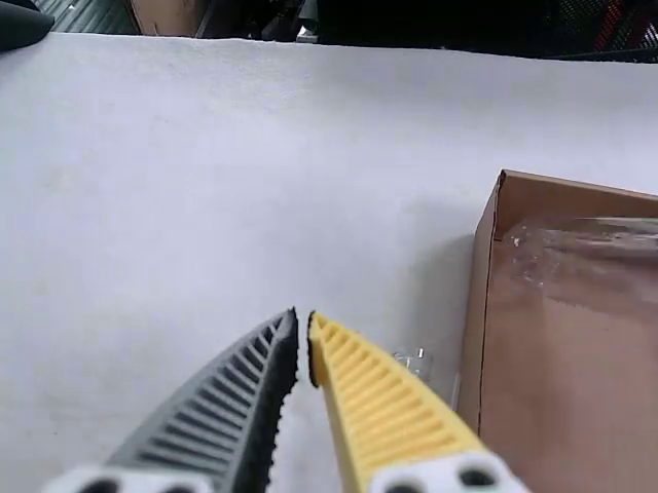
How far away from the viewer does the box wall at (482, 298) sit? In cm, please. about 21.2 centimetres
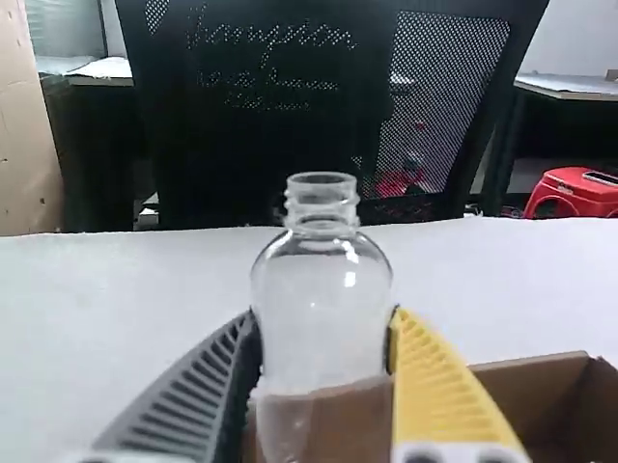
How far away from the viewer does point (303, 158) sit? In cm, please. about 55.2 centimetres
